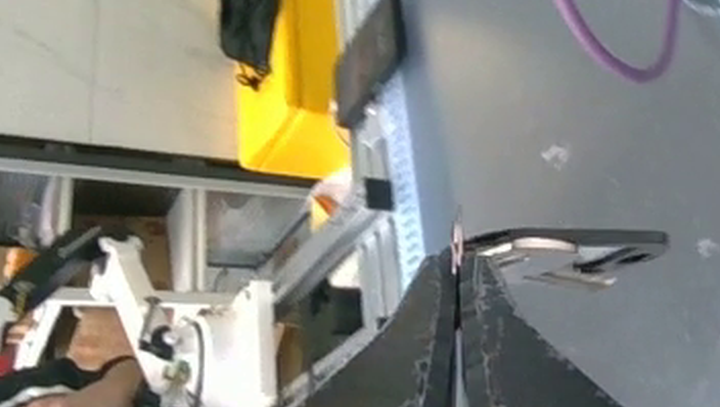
### Depth to the spot at (500,133), please. In centimeters, please.
about 61 cm

### Which has more distance from the camera: the spot at (602,363) or the spot at (60,103)?
the spot at (60,103)

### What distance separates the spot at (138,58) from the camera? In centimeters, please.
about 278 cm

### The spot at (176,107) is how far from the camera? In centimeters, please.
about 277 cm

### In three-dimensional space, how far apart are the spot at (246,129) and the spot at (602,363)? In centimeters, please.
about 238 cm

### Distance of the spot at (246,129) from the lens? In centimeters, please.
about 280 cm

### What's the depth to the spot at (236,66)? In centimeters, please.
about 289 cm

